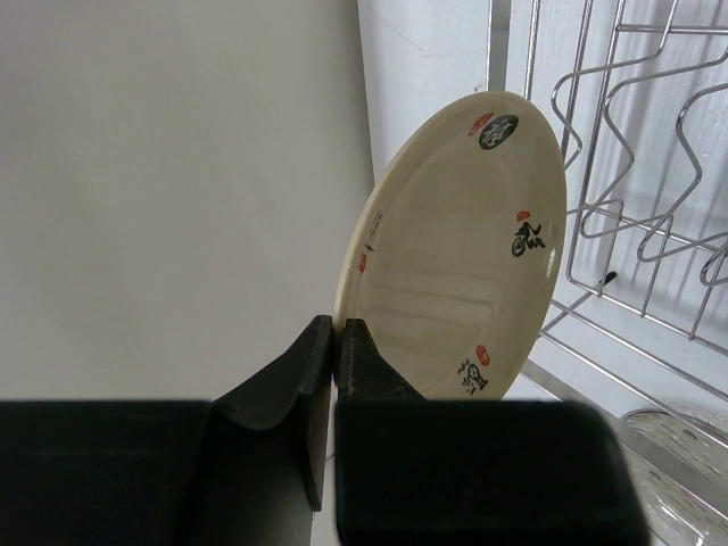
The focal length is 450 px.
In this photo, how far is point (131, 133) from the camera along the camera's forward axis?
400 millimetres

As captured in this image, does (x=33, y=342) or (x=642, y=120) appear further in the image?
(x=33, y=342)

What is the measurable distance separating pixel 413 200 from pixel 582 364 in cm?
31.2

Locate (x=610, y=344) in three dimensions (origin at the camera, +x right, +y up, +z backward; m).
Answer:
(0.206, -0.054, -0.358)

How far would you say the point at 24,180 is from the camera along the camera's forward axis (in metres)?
0.369

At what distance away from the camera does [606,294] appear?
343 mm

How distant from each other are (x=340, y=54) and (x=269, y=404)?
1.587 ft

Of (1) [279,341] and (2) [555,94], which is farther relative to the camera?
(1) [279,341]

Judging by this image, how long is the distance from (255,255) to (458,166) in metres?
0.393

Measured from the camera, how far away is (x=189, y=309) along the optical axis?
505 mm

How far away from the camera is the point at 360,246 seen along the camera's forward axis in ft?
0.448

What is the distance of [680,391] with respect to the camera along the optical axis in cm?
32.1

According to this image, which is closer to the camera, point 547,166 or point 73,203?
point 547,166

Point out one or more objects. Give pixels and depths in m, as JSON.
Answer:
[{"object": "cream plate", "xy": [465, 250], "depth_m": 0.185}]

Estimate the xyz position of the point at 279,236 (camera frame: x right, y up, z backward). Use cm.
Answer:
(-9.1, 4.9, -53.2)

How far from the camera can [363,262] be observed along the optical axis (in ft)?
0.472

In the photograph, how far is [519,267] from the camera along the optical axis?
0.208 metres

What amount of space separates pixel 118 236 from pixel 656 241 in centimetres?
45.1
